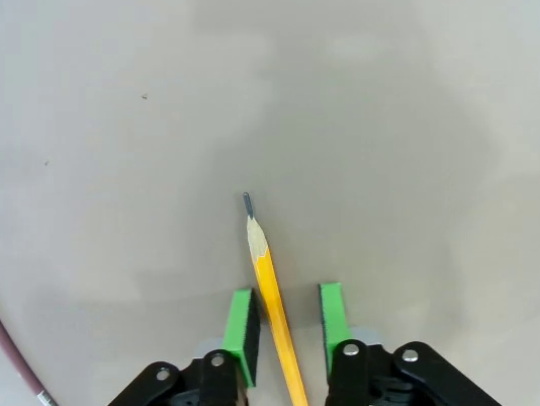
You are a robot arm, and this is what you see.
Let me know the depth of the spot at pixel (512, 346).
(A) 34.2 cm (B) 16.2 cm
B
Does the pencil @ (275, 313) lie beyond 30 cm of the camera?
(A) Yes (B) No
B
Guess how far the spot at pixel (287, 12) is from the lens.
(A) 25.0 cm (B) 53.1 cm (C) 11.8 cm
C
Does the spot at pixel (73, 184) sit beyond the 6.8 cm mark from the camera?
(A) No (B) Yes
B
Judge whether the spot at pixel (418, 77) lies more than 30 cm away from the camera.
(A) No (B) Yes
A
